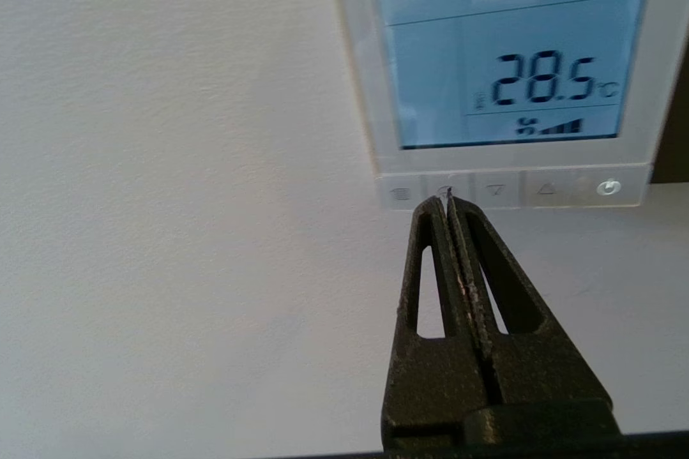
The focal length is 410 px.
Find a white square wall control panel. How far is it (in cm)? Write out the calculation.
Location: (658, 96)
Endpoints: (361, 105), (668, 105)
Span in the image = 668 - 361 = 307 px
Actual span: about 8.7 cm
Distance = focal length * actual span / span in the image = 410 * 8.7 / 307 = 11.6 cm
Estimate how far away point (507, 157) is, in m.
0.130
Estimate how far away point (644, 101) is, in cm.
11.3
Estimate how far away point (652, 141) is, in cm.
11.9
